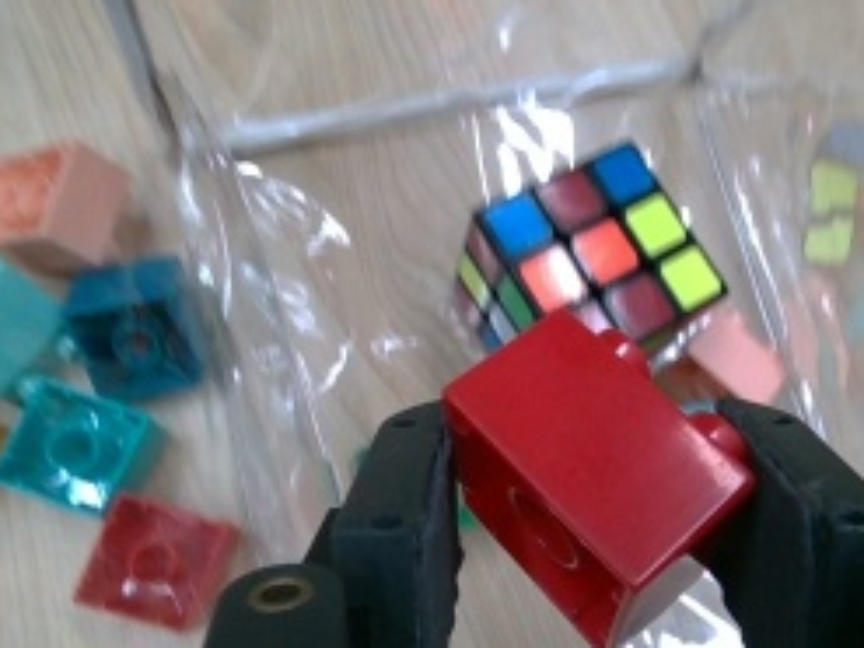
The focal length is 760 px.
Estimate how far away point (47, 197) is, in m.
0.217
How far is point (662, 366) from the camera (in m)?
0.251
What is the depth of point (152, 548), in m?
0.210
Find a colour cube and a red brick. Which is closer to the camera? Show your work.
Colour cube: at (589, 250), depth ≈ 21.3 cm
Red brick: at (589, 464), depth ≈ 8.5 cm
Depths: 8.5 < 21.3
Closer to the camera: red brick
